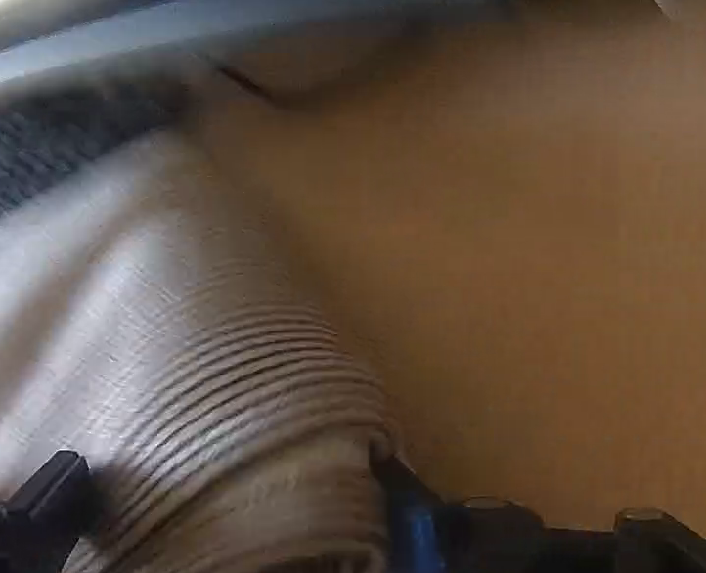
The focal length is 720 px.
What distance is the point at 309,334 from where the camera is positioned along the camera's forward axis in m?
0.141

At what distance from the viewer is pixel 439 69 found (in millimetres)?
325

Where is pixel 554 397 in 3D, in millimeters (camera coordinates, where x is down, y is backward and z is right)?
(30, -192, 56)

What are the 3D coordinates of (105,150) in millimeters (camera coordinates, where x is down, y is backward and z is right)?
(-61, -302, -108)

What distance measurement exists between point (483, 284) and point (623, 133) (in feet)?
0.267

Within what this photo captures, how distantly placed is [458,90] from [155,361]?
0.217m

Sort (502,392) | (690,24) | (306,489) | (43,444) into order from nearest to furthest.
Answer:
(306,489) → (43,444) → (502,392) → (690,24)

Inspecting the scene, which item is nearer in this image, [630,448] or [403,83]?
[630,448]

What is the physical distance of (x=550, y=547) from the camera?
0.288 ft

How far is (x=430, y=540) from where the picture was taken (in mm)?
99

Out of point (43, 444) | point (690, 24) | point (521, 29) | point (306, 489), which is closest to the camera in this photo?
point (306, 489)

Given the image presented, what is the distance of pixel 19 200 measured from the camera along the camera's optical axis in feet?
1.065

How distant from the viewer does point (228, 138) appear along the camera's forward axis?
0.365 metres

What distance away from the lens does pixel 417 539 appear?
0.104 meters

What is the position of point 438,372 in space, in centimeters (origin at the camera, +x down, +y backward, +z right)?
(2.5, -21.6, 2.6)

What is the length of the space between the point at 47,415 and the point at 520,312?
0.139 metres

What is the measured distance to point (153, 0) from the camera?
21.4 centimetres

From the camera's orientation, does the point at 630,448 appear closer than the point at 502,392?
Yes

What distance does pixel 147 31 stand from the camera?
22.7 centimetres

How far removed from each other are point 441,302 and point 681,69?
13.8 cm

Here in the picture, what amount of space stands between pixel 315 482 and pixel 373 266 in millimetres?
146

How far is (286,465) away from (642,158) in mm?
180

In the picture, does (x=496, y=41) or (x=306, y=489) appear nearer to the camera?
(x=306, y=489)
